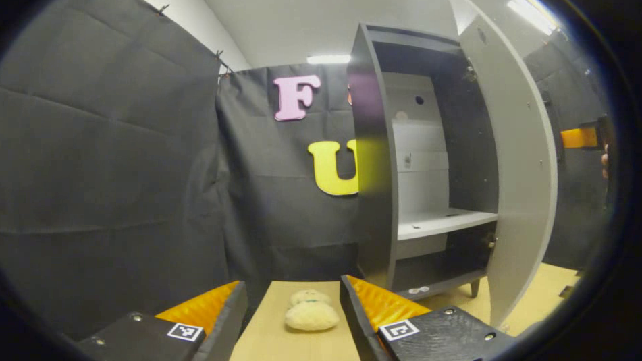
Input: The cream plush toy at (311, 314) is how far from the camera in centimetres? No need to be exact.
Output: approx. 12cm
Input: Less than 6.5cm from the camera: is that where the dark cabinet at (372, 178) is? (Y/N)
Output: N
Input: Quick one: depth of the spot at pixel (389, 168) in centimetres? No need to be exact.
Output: approx. 11cm
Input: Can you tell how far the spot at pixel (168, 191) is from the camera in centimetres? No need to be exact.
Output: approx. 17cm
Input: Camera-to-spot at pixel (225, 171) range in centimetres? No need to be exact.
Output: approx. 25cm
